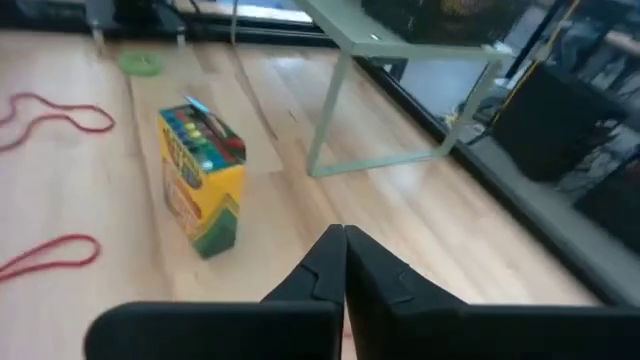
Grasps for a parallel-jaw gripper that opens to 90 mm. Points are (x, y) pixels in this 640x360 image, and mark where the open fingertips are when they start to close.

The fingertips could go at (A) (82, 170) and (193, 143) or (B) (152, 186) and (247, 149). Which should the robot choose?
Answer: B

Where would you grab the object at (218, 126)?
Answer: [[151, 179], [248, 152]]

